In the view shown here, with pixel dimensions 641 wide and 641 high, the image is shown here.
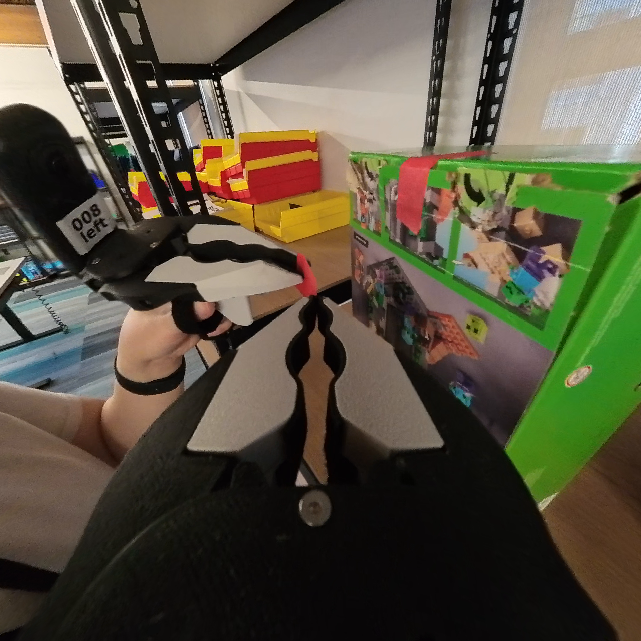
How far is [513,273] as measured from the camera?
3.96 inches

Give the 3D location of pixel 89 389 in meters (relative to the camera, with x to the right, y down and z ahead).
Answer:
(-1.826, 0.546, 2.130)

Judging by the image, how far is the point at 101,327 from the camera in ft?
9.62

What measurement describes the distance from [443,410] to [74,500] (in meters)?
0.31

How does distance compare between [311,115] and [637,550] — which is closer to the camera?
[637,550]

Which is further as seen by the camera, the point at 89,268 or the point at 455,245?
the point at 89,268

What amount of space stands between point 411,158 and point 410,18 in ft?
2.37

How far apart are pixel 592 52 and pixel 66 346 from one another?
3.78 metres

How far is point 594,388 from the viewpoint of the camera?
0.11 metres

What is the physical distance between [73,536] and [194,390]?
246 millimetres

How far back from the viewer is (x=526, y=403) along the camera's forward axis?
11.1cm

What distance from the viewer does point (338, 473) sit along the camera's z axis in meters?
0.27

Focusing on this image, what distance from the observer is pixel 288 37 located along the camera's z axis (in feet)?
2.91

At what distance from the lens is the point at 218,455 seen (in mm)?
63

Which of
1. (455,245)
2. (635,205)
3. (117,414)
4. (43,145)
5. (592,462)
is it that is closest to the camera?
(635,205)

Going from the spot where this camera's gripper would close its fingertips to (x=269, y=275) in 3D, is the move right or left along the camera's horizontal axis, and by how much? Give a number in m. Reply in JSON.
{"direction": "left", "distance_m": 0.030}

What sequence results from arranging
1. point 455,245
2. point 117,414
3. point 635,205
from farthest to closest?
point 117,414 > point 455,245 > point 635,205

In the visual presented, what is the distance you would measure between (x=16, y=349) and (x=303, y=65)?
373.8 centimetres

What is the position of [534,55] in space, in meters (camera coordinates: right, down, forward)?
(0.357, -0.442, 0.449)

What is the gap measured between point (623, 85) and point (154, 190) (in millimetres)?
680

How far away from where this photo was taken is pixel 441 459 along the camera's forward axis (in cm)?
6.2

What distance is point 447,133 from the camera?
0.61 metres

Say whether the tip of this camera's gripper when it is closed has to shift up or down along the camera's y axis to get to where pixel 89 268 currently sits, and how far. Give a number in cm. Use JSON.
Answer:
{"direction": "up", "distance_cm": 2.3}

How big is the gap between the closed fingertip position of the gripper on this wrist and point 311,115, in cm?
107.4

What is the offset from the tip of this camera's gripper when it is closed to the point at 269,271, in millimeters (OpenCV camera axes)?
(-30, -17, 13)

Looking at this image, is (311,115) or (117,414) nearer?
(117,414)

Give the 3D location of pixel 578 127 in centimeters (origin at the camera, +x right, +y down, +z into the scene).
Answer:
(42.2, -31.7, 44.0)
